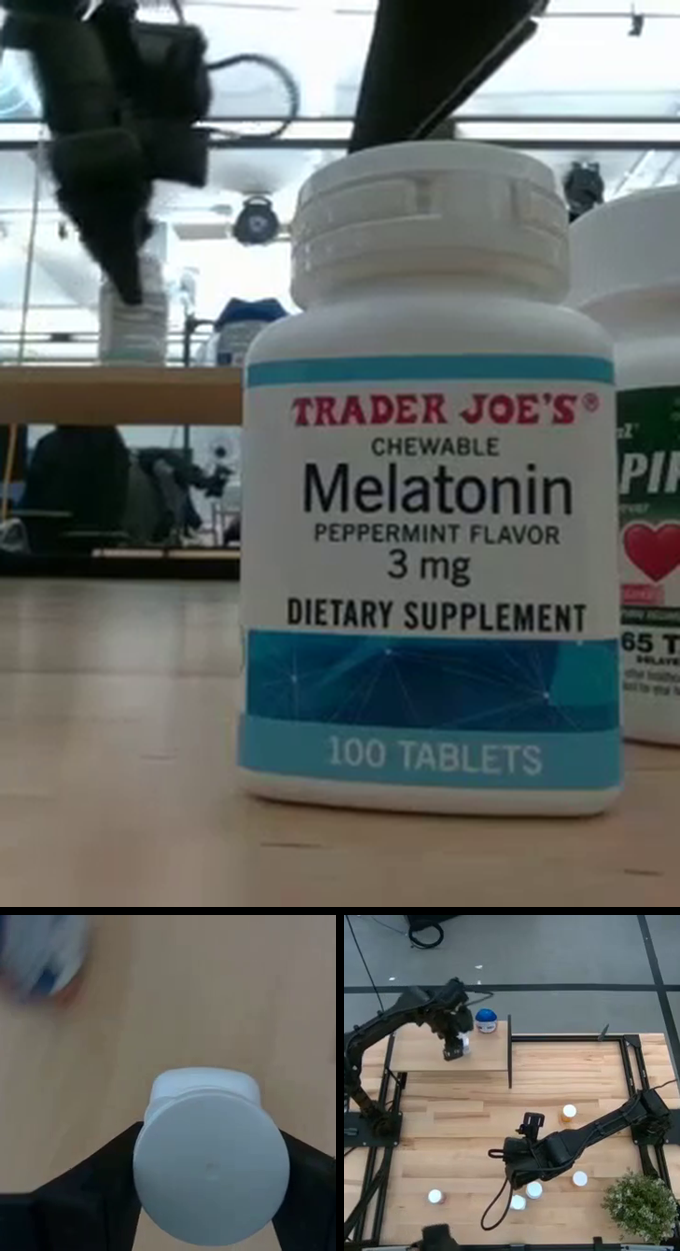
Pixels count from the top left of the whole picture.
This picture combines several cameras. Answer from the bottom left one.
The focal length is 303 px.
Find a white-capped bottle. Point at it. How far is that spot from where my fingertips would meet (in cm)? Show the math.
Where the fingertips would meet: pixel (205, 1138), depth: about 11.0 cm
White-capped bottle: pixel (210, 1157), depth: about 7.6 cm
Forward = object depth - fingertip depth = 7.6 - 11.0 = -3.4 cm
Right of the fingertips: about -0.2 cm
Down from the fingertips: about -0.1 cm
Total distance = sqrt(forward^2 + right^2 + down^2) = sqrt((-3.4)^2 + (-0.2)^2 + (-0.1)^2) = 3.4 cm
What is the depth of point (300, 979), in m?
0.30
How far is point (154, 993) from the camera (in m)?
0.16
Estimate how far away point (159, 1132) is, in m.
0.08
